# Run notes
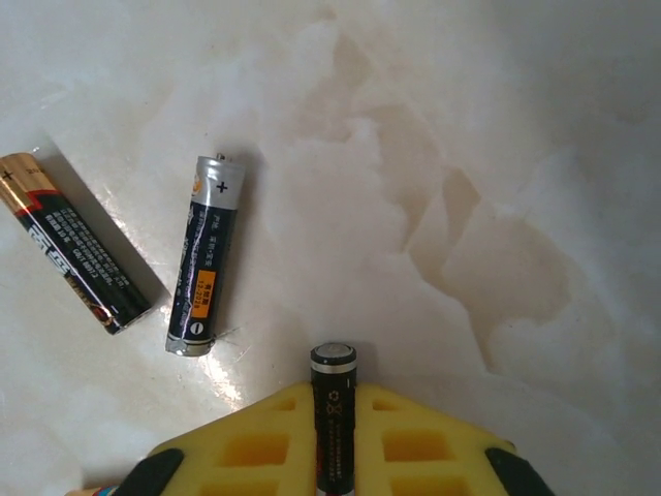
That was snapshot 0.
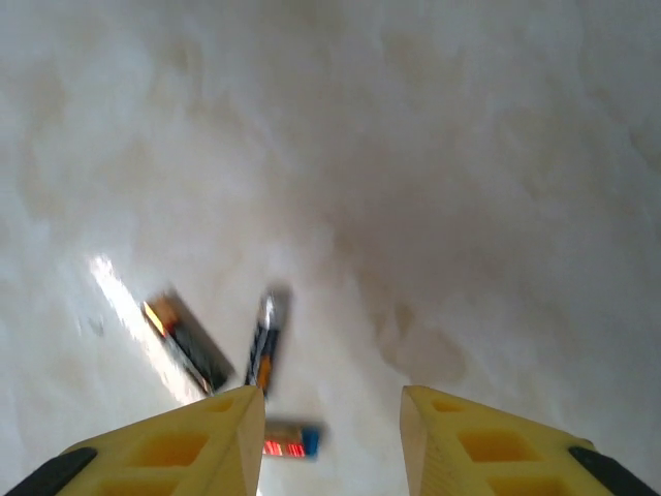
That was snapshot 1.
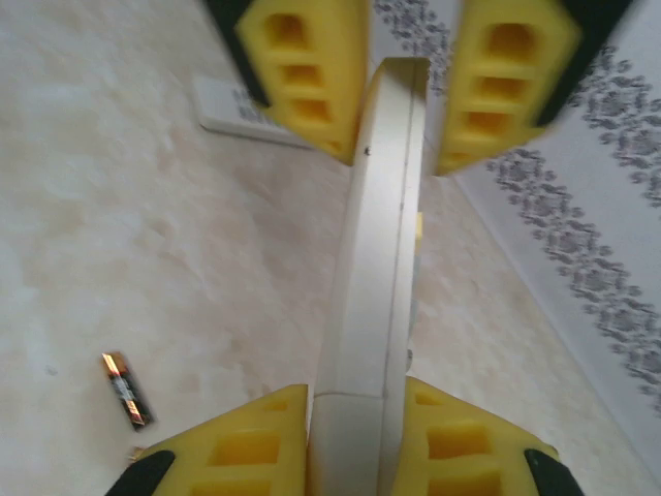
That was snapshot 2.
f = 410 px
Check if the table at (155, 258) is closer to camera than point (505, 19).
No
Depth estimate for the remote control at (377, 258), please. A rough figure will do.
7 cm
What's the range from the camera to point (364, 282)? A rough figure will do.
7 cm
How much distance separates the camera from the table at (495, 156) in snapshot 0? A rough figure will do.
9 cm
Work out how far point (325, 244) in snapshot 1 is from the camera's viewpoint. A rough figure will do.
16 cm
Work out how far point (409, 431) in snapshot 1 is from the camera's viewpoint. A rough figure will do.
9 cm
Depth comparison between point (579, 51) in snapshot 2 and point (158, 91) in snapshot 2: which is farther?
Point (158, 91) in snapshot 2
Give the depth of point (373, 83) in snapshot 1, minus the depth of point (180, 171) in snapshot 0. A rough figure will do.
7 cm
